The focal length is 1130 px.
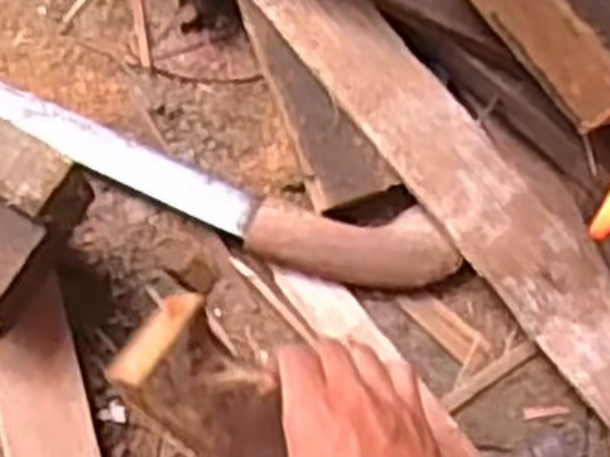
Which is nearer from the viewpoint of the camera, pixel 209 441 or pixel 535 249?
pixel 209 441

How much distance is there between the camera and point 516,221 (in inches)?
26.79

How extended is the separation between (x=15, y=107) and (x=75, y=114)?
4.1 centimetres

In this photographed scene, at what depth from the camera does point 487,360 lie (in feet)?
2.335

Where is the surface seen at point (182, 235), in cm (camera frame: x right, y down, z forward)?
(-8.1, 0.5, 73.5)

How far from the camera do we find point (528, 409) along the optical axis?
0.709m

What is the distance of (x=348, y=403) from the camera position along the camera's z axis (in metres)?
0.555

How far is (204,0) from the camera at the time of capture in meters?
0.734

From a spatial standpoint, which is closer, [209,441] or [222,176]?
[209,441]

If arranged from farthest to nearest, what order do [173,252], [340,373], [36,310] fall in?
[173,252], [36,310], [340,373]

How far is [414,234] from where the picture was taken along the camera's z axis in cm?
70.0

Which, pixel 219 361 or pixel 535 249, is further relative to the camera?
pixel 535 249

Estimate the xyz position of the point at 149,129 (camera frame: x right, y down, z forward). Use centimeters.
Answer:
(-10.4, -6.6, 74.8)

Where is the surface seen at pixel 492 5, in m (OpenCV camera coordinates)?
(0.097, -0.116, 0.601)

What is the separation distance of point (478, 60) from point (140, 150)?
22.1 centimetres

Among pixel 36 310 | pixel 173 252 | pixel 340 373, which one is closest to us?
pixel 340 373

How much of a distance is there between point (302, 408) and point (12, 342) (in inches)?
8.04

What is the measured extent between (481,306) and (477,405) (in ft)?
0.204

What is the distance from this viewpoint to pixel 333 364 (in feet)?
1.933

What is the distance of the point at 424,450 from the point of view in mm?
555

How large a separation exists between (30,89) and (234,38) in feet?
0.461

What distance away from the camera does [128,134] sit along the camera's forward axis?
2.428ft

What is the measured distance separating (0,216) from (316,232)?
0.203m
